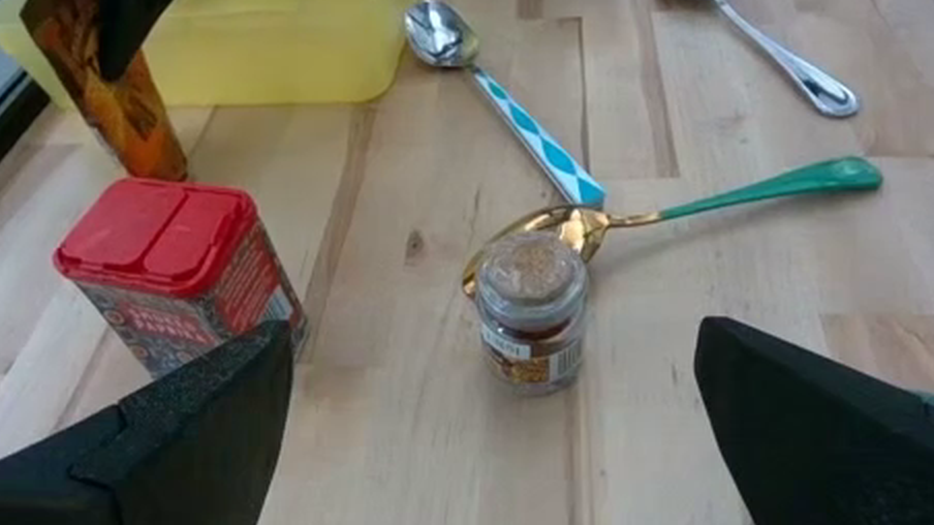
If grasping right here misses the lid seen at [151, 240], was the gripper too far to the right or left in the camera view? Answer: right
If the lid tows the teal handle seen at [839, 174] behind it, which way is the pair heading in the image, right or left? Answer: left
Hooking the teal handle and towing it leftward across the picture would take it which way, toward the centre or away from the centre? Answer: toward the centre
